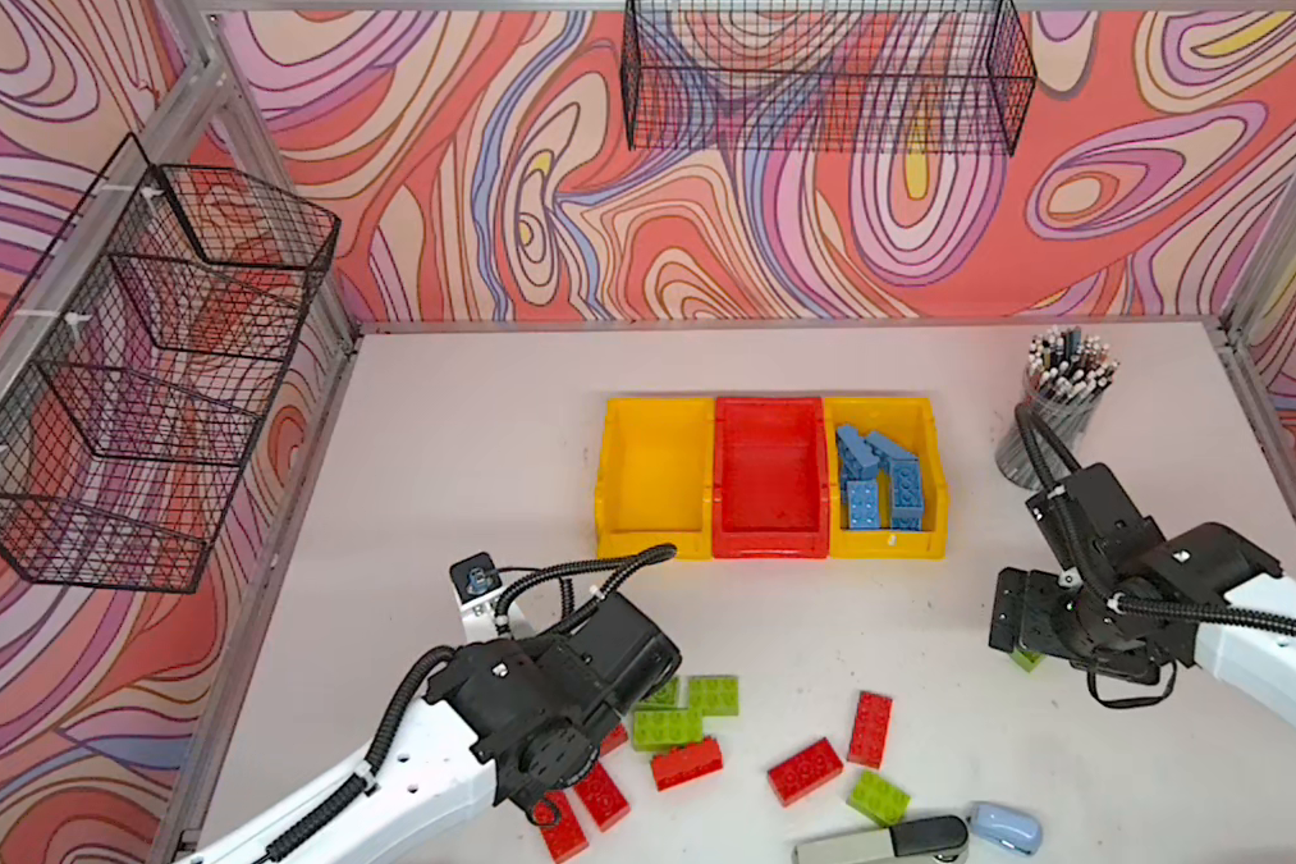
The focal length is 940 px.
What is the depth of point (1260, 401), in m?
1.237
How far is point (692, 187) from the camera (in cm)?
113.4
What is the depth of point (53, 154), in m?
0.763
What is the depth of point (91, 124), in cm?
80.8
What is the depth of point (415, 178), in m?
1.114
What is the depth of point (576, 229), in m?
1.179
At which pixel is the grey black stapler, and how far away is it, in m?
(917, 844), 0.777 m
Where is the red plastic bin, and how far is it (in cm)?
(772, 455), 112.1 cm
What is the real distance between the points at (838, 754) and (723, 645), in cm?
17.0
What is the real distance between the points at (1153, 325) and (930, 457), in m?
0.465
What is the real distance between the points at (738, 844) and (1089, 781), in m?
0.330
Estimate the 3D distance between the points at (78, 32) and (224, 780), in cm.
67.0
